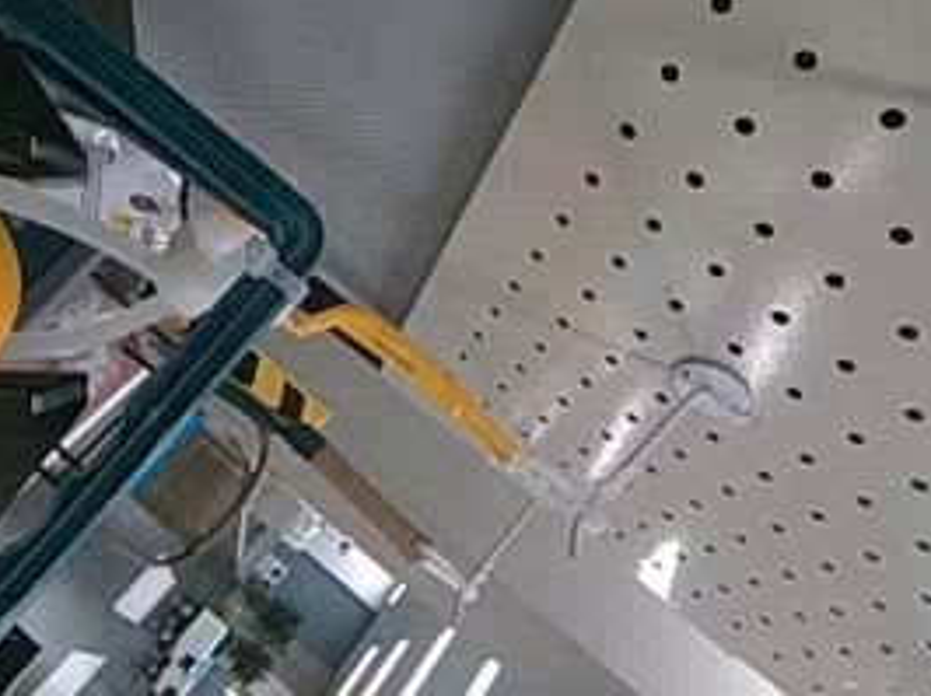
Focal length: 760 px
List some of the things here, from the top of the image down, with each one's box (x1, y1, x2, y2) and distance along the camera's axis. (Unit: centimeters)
1. yellow plastic tool: [284, 304, 525, 469], 30.9 cm
2. metal pegboard hook: [567, 357, 756, 563], 33.0 cm
3. green potted plant: [256, 598, 304, 651], 337.0 cm

